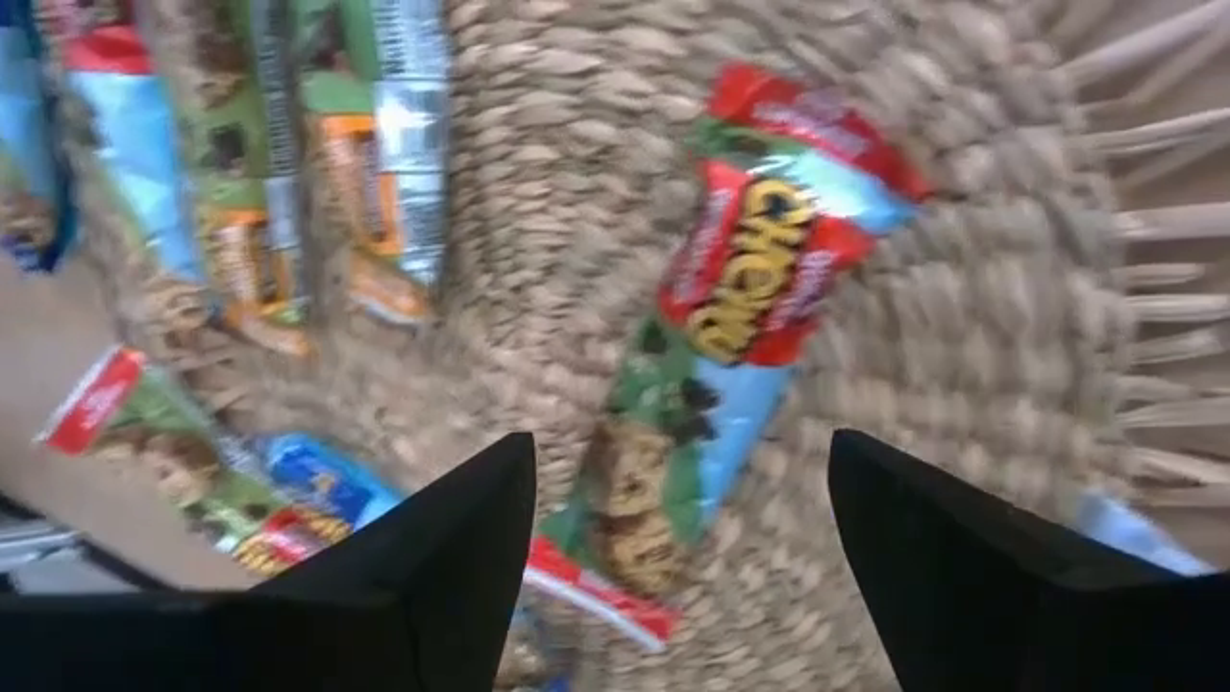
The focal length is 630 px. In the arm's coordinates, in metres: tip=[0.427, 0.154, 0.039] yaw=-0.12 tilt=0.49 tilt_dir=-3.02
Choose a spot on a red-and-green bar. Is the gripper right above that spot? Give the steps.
Red-and-green bar: pixel (721, 366)
Where the gripper would land: (728, 386)
Offset right in the picture ≈ -0.002 m
Offset up in the picture ≈ 0.005 m
Picture right, in the arm's axes = (cos(yaw), sin(yaw)) = (cos(-0.12), sin(-0.12)) = (0.993, -0.120)
Picture up, in the arm's axes = (-sin(yaw), cos(yaw)) = (0.120, 0.993)
Move = offset right · picture right + offset up · picture up = -0.002 · (0.993, -0.120) + 0.005 · (0.120, 0.993) = (-0.001, 0.005) m
New position = tip + move = (0.427, 0.154) + (-0.001, 0.005) = (0.426, 0.159) m
Length of the move = √((-0.001)² + 0.005²) = 0.005 m
Lined up (within 0.02 m)? 0.005 < 0.02, so yes
